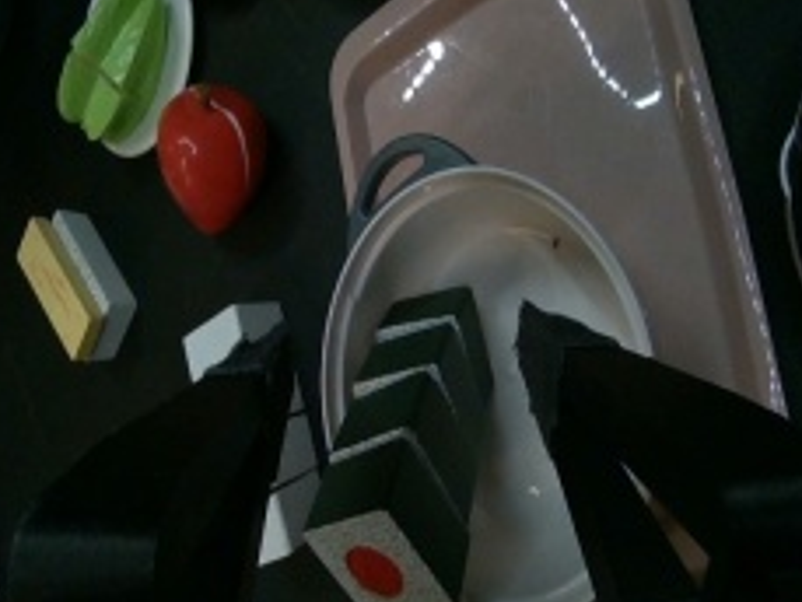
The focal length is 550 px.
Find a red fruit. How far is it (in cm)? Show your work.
Position in the image: (211, 155)
Endpoints: (159, 159), (264, 159)
Apparent span = 264 - 159 = 105 px
True span ~ 5.2 cm
Depth = focal length * true span / apparent span = 550 * 5.2 / 105 = 27.2 cm
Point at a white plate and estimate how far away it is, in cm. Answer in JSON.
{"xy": [176, 29], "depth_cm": 32.6}
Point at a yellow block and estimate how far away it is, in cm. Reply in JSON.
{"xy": [71, 278], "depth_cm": 33.8}
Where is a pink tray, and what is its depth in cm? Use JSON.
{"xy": [597, 40], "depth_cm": 22.4}
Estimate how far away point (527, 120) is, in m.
0.236
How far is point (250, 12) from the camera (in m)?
0.312
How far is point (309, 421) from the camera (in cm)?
28.6
